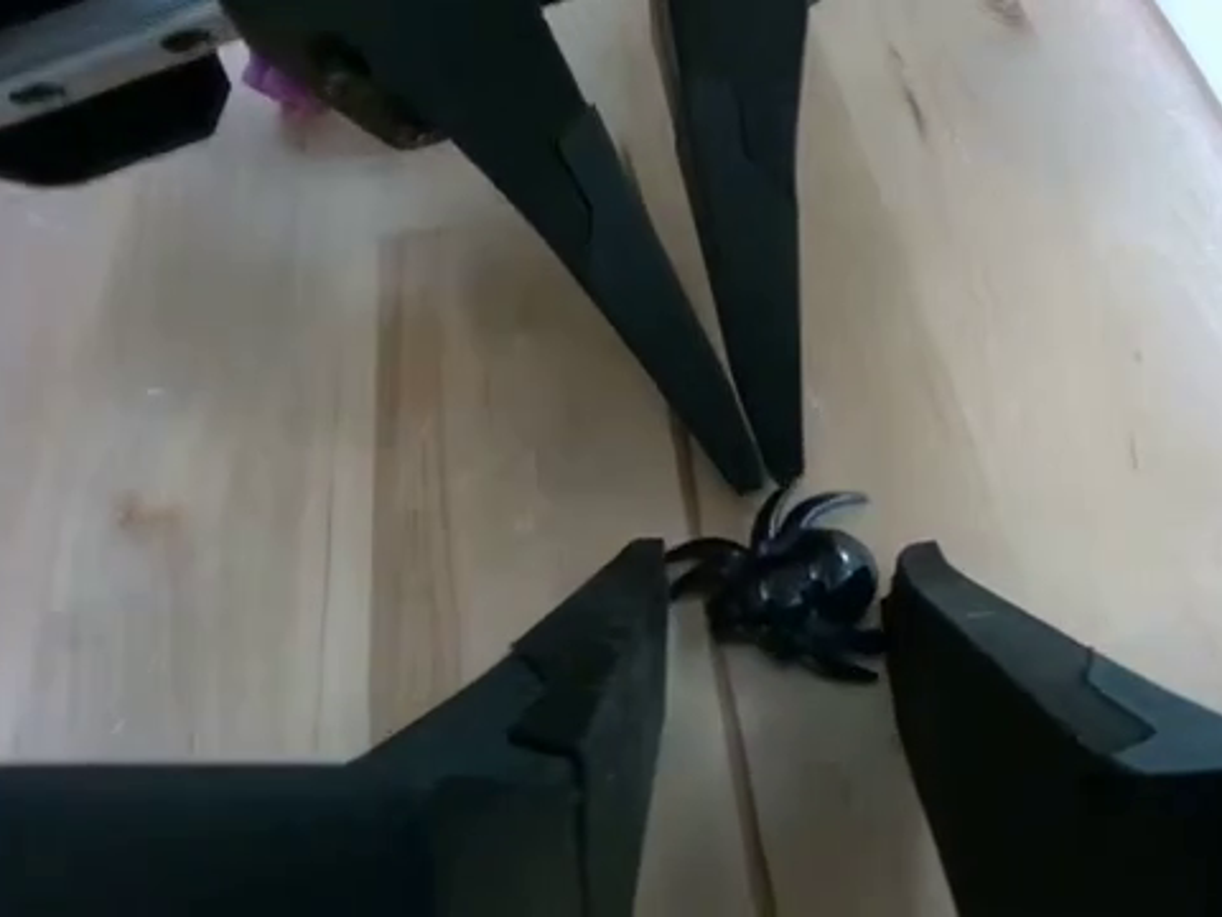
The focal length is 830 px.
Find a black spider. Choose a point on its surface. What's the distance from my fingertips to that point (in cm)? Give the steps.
Where the fingertips would meet: at (788, 596), depth ~ 10.9 cm
Black spider: at (793, 587), depth ~ 10.2 cm
Ahead = object depth - fingertip depth = 10.2 - 10.9 = -0.7 cm
Right of the fingertips ~ 0.0 cm
Down from the fingertips ~ -0.2 cm
Distance = sqrt(ahead**2 + right**2 + down**2) = sqrt((-0.7)**2 + 0.0**2 + (-0.2)**2) = 0.7 cm
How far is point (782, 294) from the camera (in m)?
0.101
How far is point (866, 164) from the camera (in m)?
0.136
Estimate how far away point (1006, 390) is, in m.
0.116
